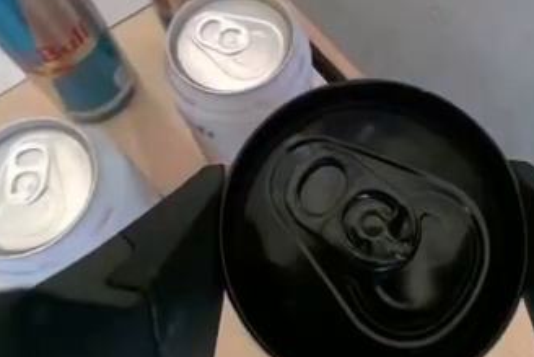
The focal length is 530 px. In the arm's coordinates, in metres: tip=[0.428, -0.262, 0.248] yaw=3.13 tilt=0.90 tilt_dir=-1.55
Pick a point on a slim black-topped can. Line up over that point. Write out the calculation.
Slim black-topped can: pixel (372, 230)
Going straight down, the gripper lands at: (372, 198)
Gap right in the picture: about -0.001 m
Gap up in the picture: about -0.011 m
Picture right, in the arm's axes = (cos(yaw), sin(yaw)) = (cos(3.13), sin(3.13)) = (-1.000, 0.012)
Picture up, in the arm's axes = (-sin(yaw), cos(yaw)) = (-0.012, -1.000)
Move = gap right * picture right + gap up * picture up = -0.001 * (-1.000, 0.012) + (-0.011) * (-0.012, -1.000) = (0.001, 0.011) m
Target = tip + move = (0.428, -0.262) + (0.001, 0.011) = (0.429, -0.251) m
Length of the move = sqrt(0.001^2 + 0.011^2) = 0.011 m
Lined up before the move (within 0.02 m)? 0.011 < 0.02, so yes
